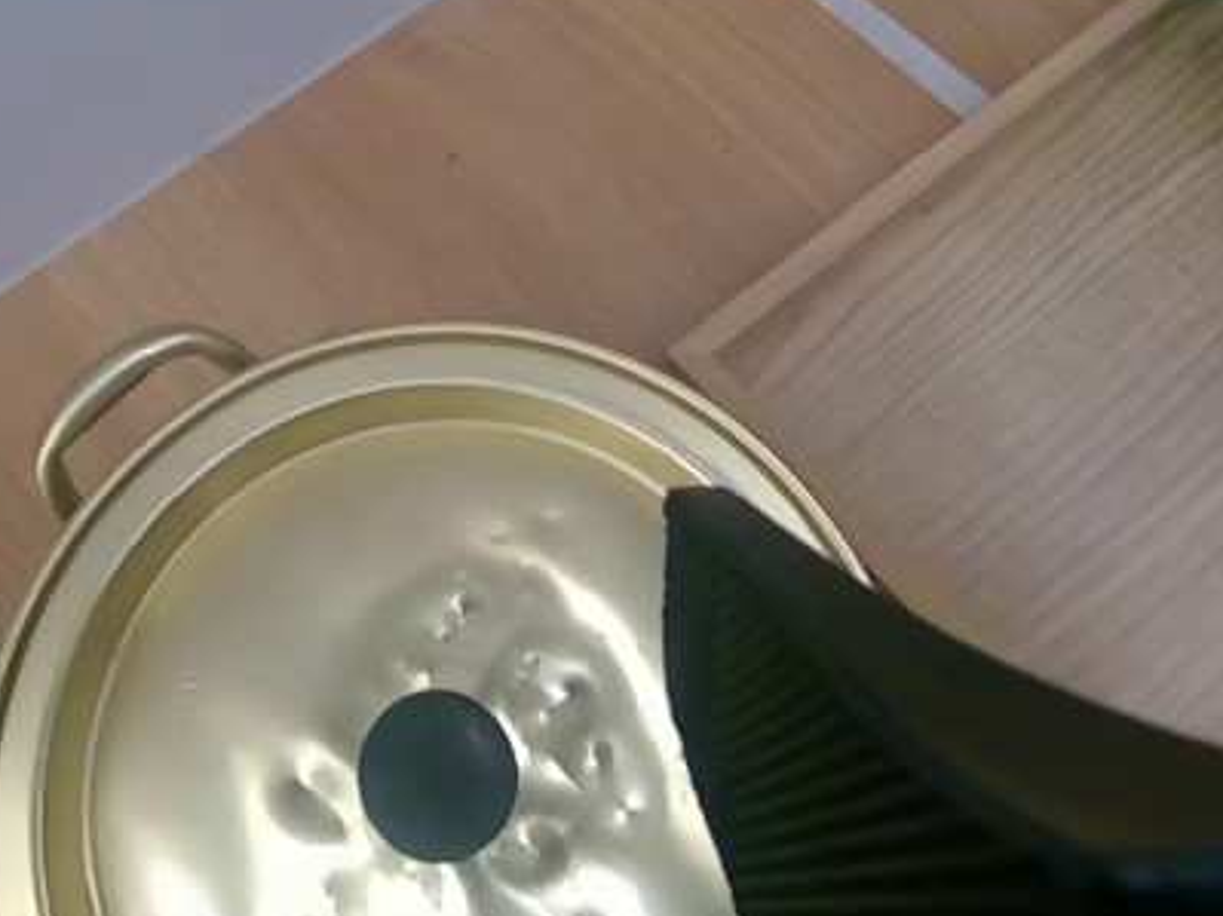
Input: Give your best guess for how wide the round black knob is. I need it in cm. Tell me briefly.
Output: Approximately 2.7 cm.
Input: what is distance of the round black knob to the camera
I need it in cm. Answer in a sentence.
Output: The camera is 19.0 cm from the round black knob.
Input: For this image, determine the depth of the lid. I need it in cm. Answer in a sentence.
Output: It's about 21.3 cm away.
